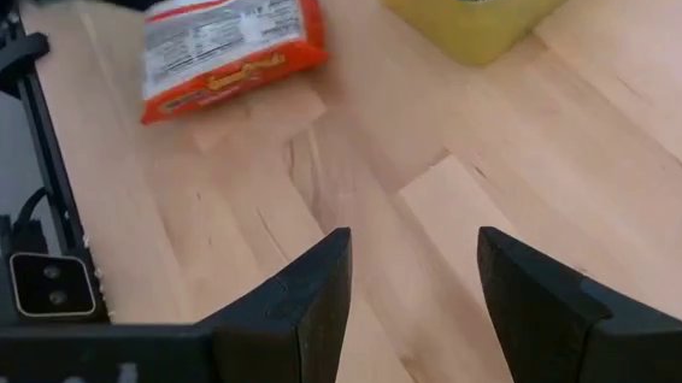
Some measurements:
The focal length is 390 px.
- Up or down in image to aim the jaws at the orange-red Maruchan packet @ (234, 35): Up.
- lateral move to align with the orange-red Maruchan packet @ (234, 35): Left: 11 centimetres.
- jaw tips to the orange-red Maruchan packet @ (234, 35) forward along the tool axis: 18 centimetres.
